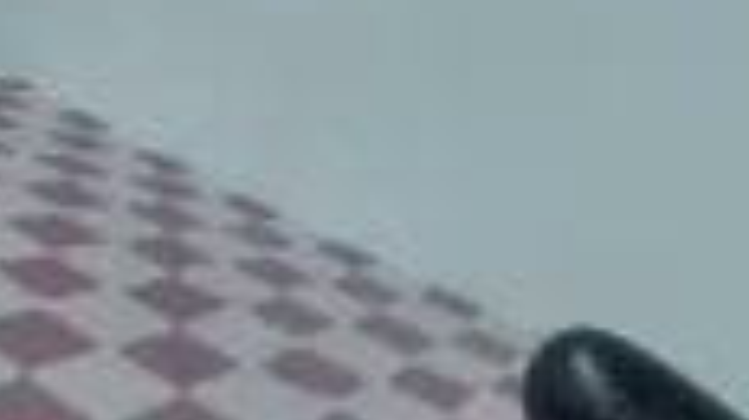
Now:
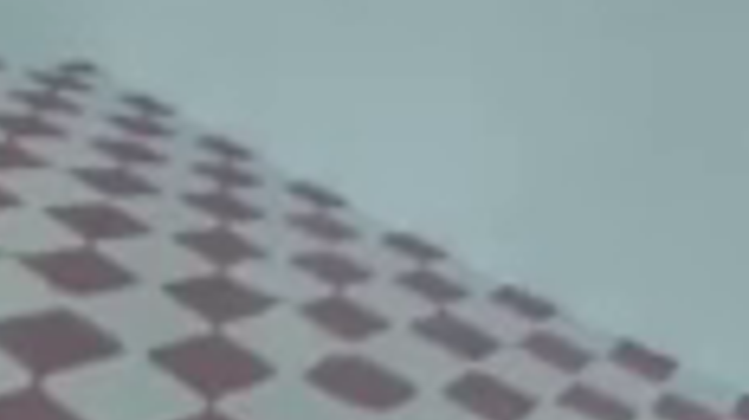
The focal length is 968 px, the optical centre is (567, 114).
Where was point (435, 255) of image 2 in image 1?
[366, 260]
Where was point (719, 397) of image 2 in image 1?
hidden
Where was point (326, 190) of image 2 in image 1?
[258, 201]
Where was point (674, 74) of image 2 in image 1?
[590, 89]
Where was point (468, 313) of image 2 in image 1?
[401, 312]
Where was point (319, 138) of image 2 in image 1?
[252, 153]
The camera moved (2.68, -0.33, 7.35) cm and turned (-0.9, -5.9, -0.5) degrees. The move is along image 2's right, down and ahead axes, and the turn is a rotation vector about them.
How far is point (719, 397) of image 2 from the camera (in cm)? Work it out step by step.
Same point in image 1: hidden, so can't triangulate
Estimated depth ≈ 96.7 cm
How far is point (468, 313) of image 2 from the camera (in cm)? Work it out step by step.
Same point in image 1: (401, 312)
Lens distortion: small
Corrected for the turn = (401, 312) rotated by (0.9, 5.9, 0.5) degrees = (501, 293)
Parallax in x = 501 - 468 = 33 px
Pixels from centre = 501 - 567 = -66 px
Depth = (focal length * move right - pixels from centre * move ahead) / parallax = (968 * 2.68 - (-66) * 7.35) / 33 = (2594.24 - (-485.1)) / 33 = 3079.34 / 33 = 93.3 cm
